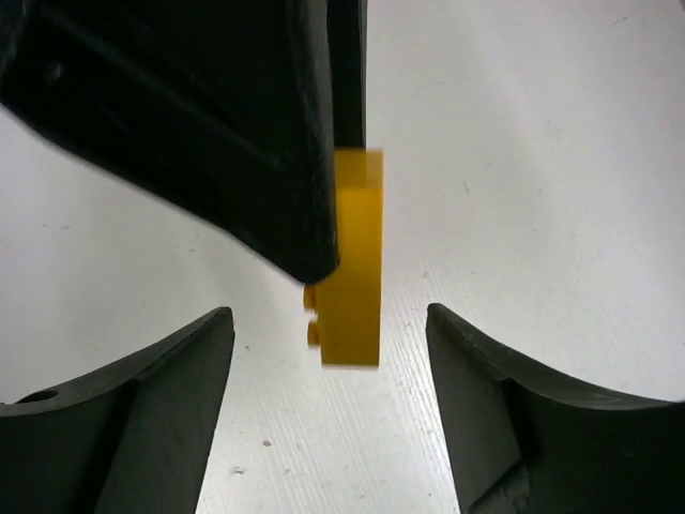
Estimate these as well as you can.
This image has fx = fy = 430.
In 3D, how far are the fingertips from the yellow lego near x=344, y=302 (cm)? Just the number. 2.7
